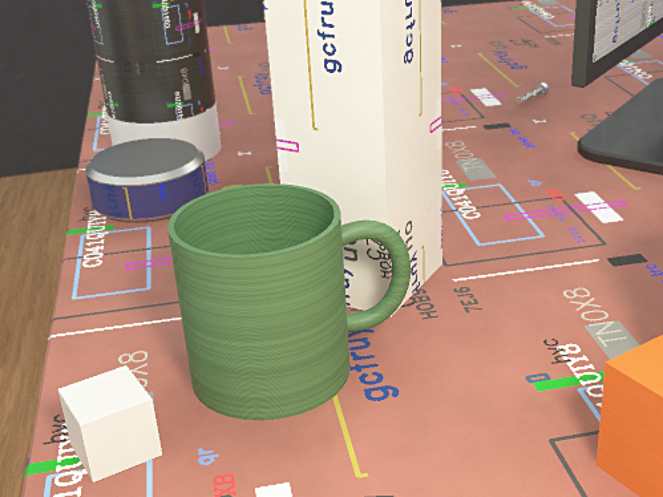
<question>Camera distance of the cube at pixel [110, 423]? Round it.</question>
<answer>0.43 meters.</answer>
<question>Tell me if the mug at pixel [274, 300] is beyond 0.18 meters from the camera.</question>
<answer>Yes.</answer>
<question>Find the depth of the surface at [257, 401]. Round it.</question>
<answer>0.46 meters.</answer>
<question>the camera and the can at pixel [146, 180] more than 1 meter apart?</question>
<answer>No.</answer>
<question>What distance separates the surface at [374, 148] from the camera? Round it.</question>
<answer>0.50 meters.</answer>
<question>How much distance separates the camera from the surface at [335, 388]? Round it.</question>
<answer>0.48 meters.</answer>
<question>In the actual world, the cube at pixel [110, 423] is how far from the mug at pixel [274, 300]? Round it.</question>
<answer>0.09 meters.</answer>
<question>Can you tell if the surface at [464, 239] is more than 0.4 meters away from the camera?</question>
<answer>Yes.</answer>
